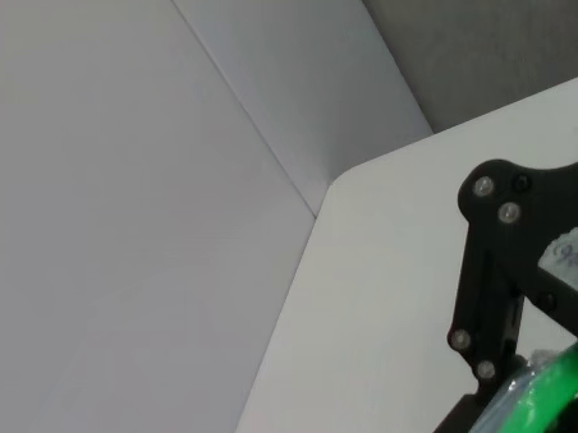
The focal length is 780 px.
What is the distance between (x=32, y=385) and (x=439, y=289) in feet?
0.851

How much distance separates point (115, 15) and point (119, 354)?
0.233 meters

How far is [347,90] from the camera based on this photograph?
80.9 cm

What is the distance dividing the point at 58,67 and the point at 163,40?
114 mm

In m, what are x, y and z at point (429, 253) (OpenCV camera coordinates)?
(0.097, 0.026, 0.550)

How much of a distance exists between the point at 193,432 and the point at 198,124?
226mm

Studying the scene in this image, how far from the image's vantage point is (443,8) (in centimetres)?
85.9

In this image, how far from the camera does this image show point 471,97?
925 mm

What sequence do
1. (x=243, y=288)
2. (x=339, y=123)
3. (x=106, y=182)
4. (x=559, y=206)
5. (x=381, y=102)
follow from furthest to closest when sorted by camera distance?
1. (x=381, y=102)
2. (x=339, y=123)
3. (x=243, y=288)
4. (x=106, y=182)
5. (x=559, y=206)

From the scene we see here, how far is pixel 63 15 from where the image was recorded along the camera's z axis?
1.611 feet

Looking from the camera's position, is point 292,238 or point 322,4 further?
point 322,4

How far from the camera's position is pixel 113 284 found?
46.6 cm

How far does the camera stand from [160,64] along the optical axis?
0.560 m

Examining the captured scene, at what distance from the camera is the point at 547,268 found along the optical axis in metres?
0.152

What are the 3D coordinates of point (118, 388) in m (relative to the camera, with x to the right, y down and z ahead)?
(-0.100, 0.101, 0.448)

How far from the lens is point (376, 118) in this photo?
0.850m

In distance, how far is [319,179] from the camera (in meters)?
0.713

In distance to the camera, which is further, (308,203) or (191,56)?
(308,203)

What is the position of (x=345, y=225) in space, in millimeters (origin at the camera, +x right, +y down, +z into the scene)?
(48, 8, 657)

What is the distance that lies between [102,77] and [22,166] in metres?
0.101

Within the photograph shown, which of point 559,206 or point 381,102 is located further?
point 381,102

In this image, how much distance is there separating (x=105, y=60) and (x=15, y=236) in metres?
0.152

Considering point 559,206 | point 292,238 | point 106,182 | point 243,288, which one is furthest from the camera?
point 292,238
